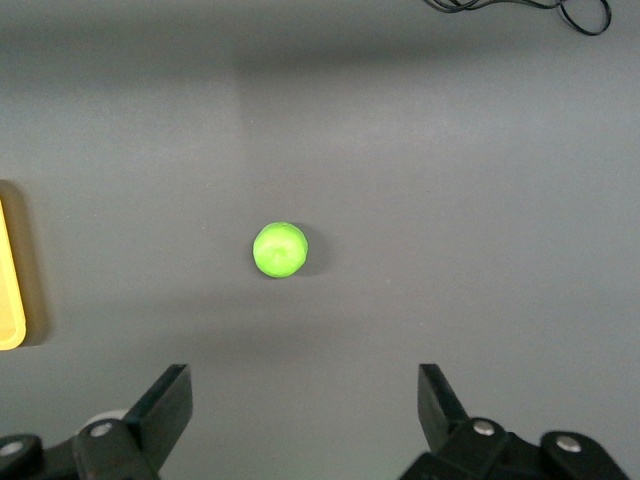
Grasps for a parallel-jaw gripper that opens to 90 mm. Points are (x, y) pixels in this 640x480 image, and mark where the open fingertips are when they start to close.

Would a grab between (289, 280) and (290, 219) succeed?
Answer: Yes

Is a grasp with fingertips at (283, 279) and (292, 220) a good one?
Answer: Yes

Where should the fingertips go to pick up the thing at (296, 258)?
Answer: [[253, 232], [308, 265]]

